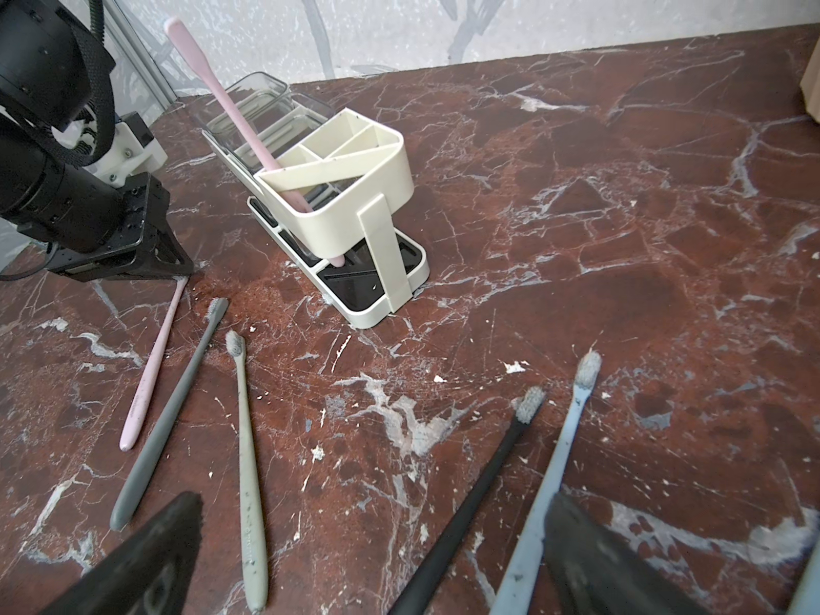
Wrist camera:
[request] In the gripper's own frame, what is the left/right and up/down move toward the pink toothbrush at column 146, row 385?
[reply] 19.7 cm left, 10.3 cm down
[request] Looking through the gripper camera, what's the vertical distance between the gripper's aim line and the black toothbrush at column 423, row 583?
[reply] 11.1 cm down
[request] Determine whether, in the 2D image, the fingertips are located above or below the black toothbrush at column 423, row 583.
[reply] above
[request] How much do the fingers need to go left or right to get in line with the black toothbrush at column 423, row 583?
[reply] 2.8 cm right
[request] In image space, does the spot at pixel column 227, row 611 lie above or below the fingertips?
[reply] below
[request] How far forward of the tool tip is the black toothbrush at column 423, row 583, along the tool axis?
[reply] approx. 3.9 cm
